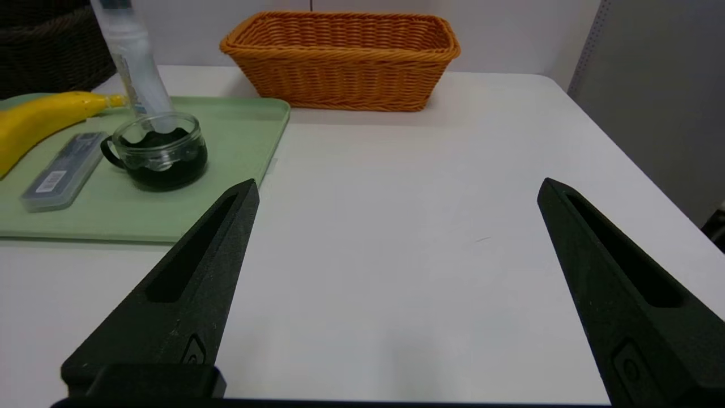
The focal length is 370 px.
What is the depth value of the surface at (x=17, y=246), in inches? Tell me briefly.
The distance between the lens and the surface at (x=17, y=246) is 11.6 inches.
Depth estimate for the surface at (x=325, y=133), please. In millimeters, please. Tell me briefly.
The camera sees the surface at (x=325, y=133) at a depth of 445 millimeters.
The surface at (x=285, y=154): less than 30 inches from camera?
yes
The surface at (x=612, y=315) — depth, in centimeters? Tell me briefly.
In this image, the depth of the surface at (x=612, y=315) is roughly 7.9 centimeters.
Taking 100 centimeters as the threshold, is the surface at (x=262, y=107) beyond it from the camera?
no
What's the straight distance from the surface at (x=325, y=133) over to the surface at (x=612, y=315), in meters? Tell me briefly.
Taking depth into account, the surface at (x=325, y=133) and the surface at (x=612, y=315) are 0.396 meters apart.
